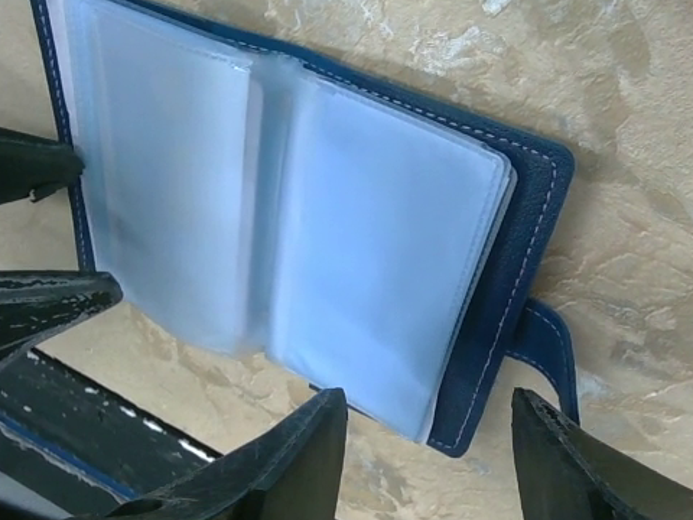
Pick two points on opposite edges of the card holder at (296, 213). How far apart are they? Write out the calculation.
True size ~ 16.5 cm
Opposite edges: (59, 132), (562, 321)
Apparent size = sqrt((562 - 59)**2 + (321 - 132)**2) = 537 px
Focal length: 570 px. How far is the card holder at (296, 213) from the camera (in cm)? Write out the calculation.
Distance = focal length * true size / apparent size = 570 * 16.5 / 537 = 17.5 cm
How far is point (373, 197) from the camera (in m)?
0.148
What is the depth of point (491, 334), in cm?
16.0
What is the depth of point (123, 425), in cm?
26.1
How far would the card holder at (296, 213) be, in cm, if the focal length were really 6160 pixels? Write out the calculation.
Distance = focal length * true size / apparent size = 6160 * 16.5 / 537 = 189.3 cm
